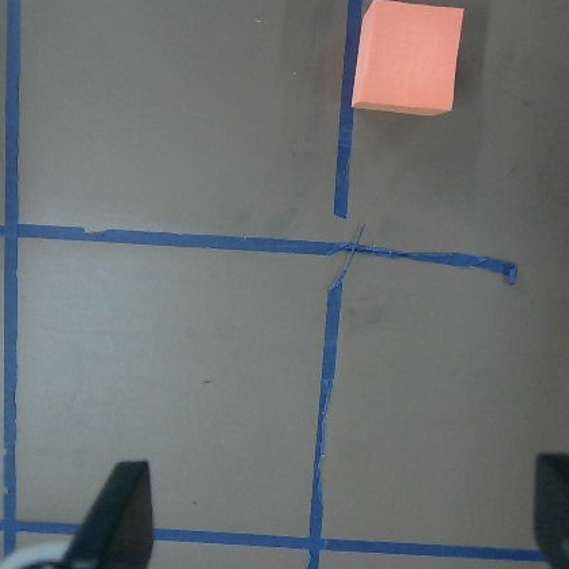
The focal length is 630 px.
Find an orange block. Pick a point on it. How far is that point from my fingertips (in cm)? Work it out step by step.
Where the fingertips would meet: at (338, 472), depth ≈ 16.0 cm
Orange block: at (408, 45), depth ≈ 39.5 cm
Ahead = object depth − fingertip depth = 39.5 − 16.0 = 23.5 cm
Right of the fingertips ≈ 6.1 cm
Down from the fingertips ≈ -18.3 cm
Straight-line distance = √(ahead² + right² + down²) = √(23.5² + 6.1² + (-18.3)²) = 30.4 cm
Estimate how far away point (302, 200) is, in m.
0.465
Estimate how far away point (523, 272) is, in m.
0.472
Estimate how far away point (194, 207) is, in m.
0.466
